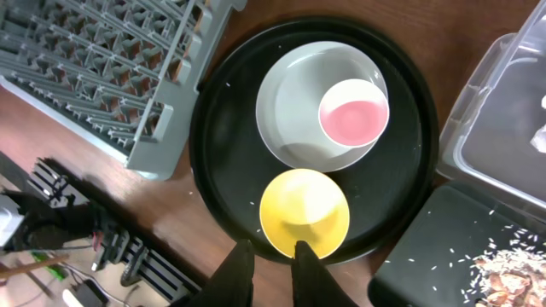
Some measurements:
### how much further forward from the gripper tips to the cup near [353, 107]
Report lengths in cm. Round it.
Close to 24 cm.

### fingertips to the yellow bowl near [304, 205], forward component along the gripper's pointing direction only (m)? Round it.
0.27 m.

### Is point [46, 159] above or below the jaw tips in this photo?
In the photo, point [46, 159] is above the jaw tips.

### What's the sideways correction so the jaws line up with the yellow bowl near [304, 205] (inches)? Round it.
2 in to the right to line up with the yellow bowl near [304, 205].

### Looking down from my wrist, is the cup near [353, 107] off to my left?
no

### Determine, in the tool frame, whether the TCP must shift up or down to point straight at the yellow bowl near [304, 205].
In the gripper frame, pointing straight at the yellow bowl near [304, 205] requires the gripper to move down.

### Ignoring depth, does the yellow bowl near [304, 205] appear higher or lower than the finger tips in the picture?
In the picture, the yellow bowl near [304, 205] appears higher than the finger tips.

